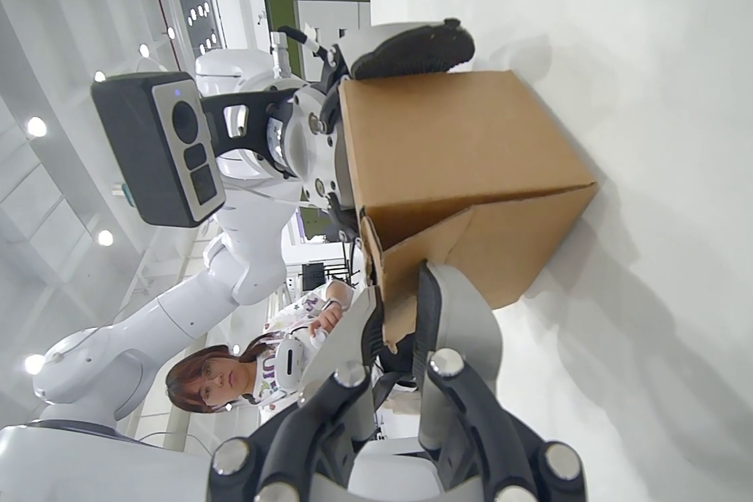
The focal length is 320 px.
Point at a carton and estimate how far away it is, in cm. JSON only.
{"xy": [460, 161], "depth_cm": 10.9}
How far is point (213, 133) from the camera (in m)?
0.186
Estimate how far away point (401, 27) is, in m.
0.116
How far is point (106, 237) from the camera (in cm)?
413.9
